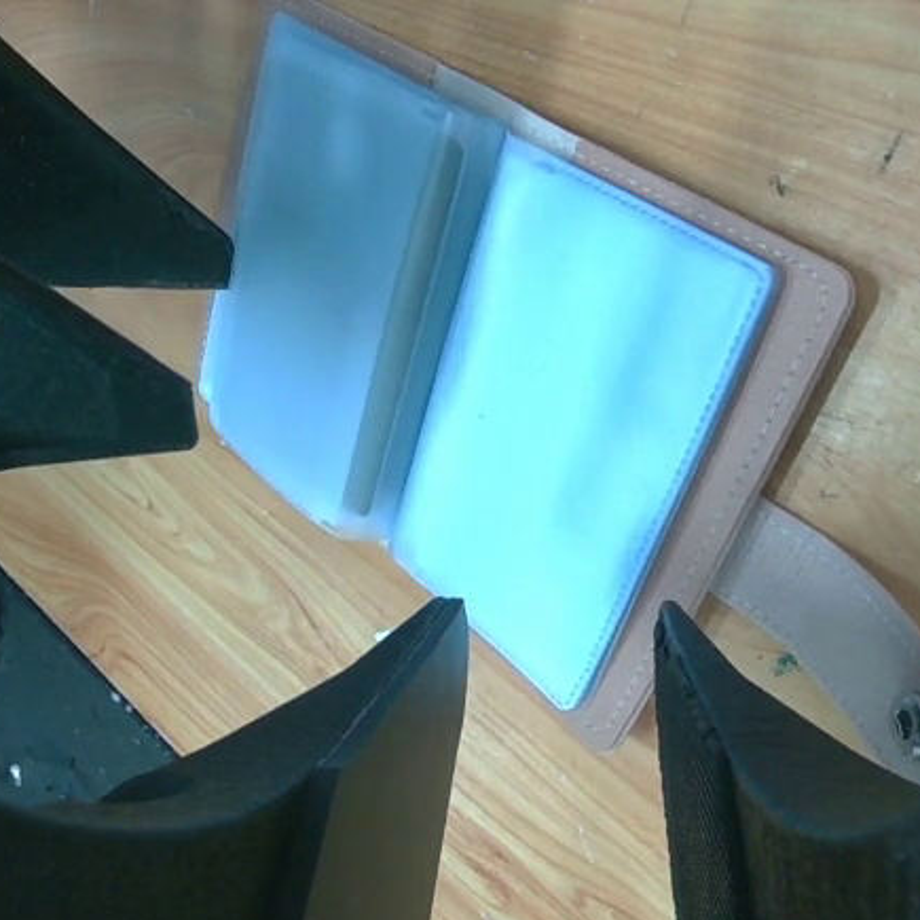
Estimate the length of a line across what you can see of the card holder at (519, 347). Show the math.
Physical size ≈ 10.1 cm
Opposite edges: (491, 641), (712, 205)
Apparent size = √((712 − 491)² + (641 − 205)²) = 489 px
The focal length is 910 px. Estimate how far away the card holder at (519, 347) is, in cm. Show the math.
Distance = focal length × physical size ÷ apparent size = 910 × 10.1 ÷ 489 = 18.8 cm
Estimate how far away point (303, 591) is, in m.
0.247
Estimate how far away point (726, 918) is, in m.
0.065
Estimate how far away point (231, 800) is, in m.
0.069
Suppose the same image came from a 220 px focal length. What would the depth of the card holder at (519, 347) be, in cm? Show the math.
Distance = focal length × physical size ÷ apparent size = 220 × 10.1 ÷ 489 = 4.5 cm
